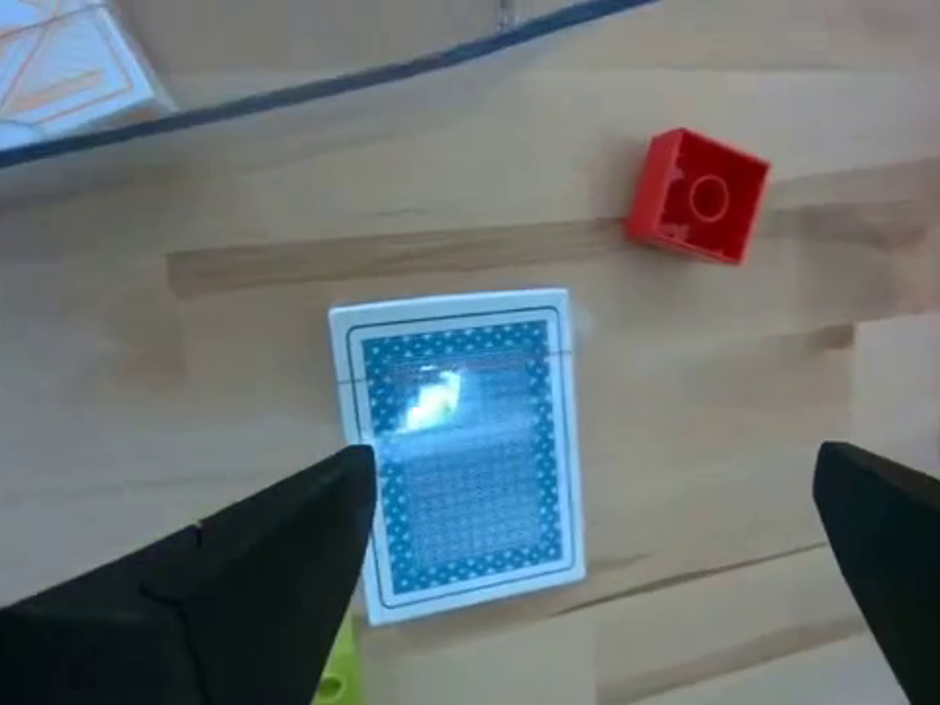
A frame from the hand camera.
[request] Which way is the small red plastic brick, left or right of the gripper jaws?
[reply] For the small red plastic brick, it's right.
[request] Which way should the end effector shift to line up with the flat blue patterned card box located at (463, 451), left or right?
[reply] Easy: left.
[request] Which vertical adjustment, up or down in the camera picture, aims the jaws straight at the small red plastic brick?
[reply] Shift up.
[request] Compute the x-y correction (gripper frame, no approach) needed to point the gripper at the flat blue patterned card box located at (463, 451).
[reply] You'd move 1.3 inches to the left and 1.2 inches down.
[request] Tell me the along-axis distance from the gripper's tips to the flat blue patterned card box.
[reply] Something like 2.5 inches.
